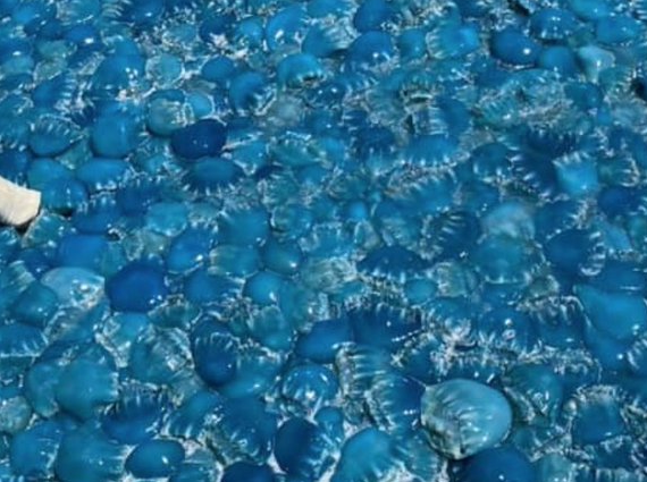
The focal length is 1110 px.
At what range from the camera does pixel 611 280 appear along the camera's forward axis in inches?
102

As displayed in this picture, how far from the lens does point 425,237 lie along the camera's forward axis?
270cm

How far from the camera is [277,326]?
2555 mm

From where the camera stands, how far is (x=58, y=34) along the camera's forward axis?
11.0 ft

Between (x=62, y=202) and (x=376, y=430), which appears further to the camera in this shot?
(x=62, y=202)

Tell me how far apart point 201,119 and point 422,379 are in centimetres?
102

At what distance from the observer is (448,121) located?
2.94 metres

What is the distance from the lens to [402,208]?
2757mm

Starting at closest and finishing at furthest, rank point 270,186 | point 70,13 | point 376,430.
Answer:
point 376,430
point 270,186
point 70,13

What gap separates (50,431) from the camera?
96.7 inches

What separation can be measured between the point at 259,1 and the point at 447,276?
3.88 feet

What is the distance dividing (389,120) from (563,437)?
1000 mm

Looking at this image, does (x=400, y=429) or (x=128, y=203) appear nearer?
(x=400, y=429)

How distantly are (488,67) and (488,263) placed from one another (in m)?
0.70

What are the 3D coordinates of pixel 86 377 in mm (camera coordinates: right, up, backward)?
(-529, -304, -2484)

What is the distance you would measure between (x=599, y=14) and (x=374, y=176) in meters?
0.86

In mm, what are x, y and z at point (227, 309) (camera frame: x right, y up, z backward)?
(-225, -158, -2614)

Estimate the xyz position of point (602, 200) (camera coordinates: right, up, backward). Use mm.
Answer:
(664, 101, -2736)

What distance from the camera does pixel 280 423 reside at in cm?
240

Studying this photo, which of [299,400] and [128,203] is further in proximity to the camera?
[128,203]

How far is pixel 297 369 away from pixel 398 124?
32.2 inches

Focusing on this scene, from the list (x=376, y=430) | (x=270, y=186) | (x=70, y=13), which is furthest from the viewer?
(x=70, y=13)

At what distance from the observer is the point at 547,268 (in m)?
2.63
